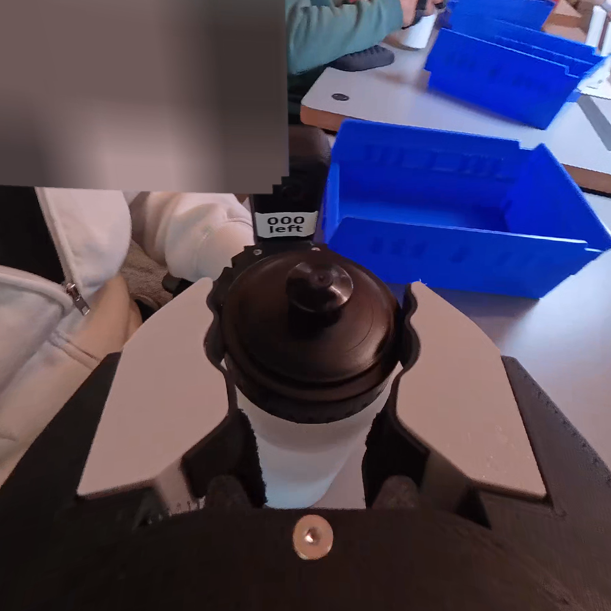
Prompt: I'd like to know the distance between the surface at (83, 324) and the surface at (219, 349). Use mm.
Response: 274

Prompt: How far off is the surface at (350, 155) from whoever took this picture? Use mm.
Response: 488

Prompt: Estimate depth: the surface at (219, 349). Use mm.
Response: 106

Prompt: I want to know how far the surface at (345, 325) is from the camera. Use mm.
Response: 111

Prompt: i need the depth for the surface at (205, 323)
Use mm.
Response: 101

